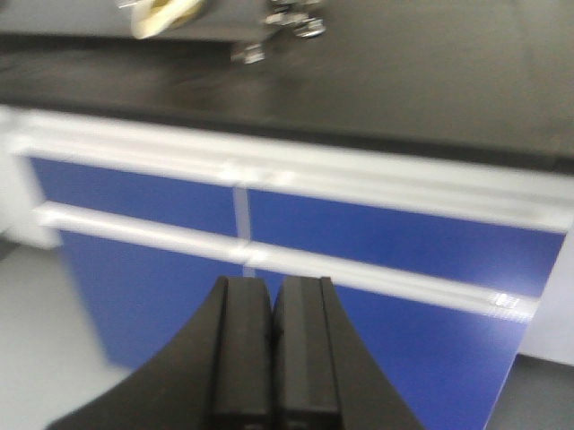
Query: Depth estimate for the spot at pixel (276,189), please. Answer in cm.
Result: It's roughly 58.0 centimeters from the lens.
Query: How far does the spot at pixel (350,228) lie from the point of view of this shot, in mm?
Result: 578 millimeters or so.
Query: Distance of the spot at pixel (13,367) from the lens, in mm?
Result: 1277 millimeters.
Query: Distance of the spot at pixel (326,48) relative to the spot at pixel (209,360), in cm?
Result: Looks like 63.6 centimeters.
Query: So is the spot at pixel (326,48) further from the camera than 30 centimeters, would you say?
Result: Yes.
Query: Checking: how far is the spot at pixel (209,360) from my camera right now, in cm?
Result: The spot at pixel (209,360) sits about 8.0 centimeters away.
